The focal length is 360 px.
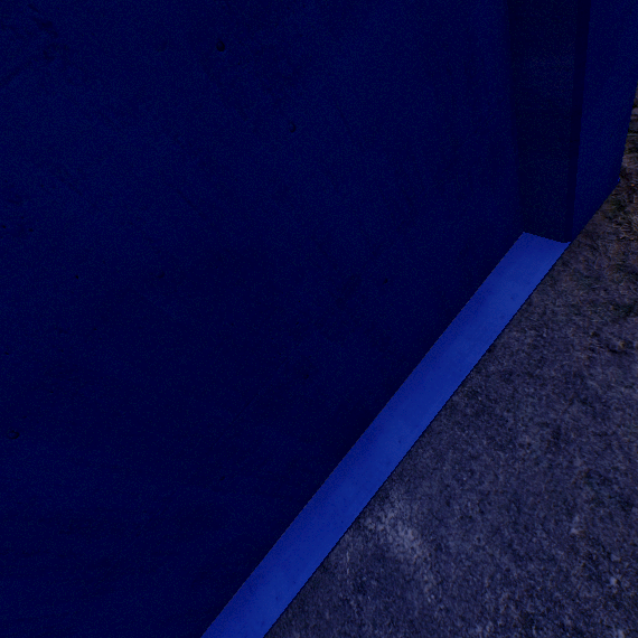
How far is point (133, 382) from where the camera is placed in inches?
79.1

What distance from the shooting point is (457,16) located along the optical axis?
7.34ft

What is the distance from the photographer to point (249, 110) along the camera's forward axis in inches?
67.9

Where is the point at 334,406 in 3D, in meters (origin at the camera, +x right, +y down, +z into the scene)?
(0.14, 0.83, 3.42)

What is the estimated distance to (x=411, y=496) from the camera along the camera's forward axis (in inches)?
141

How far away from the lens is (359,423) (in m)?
3.90

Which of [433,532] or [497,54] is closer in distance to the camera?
[497,54]

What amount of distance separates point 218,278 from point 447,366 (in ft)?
9.39

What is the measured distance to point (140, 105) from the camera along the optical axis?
146 centimetres

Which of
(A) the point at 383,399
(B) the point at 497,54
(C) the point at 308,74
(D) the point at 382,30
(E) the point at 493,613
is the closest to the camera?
(C) the point at 308,74

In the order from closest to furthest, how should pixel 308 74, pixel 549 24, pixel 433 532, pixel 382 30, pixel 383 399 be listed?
pixel 308 74 → pixel 382 30 → pixel 549 24 → pixel 433 532 → pixel 383 399

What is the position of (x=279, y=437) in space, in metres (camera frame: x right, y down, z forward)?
(-0.34, 1.01, 3.10)

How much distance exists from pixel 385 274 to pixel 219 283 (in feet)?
4.82

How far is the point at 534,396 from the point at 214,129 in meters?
3.54

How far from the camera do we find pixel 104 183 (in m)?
1.50

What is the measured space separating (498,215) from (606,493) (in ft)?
8.68

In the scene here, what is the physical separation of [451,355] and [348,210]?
2325 mm

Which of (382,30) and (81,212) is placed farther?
(382,30)

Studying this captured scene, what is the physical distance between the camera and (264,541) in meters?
3.77

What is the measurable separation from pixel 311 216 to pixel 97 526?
7.91 ft

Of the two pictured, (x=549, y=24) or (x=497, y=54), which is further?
(x=497, y=54)

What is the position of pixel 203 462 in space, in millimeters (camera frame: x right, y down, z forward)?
(-852, 1057, 2654)

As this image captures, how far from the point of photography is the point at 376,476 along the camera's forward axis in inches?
149
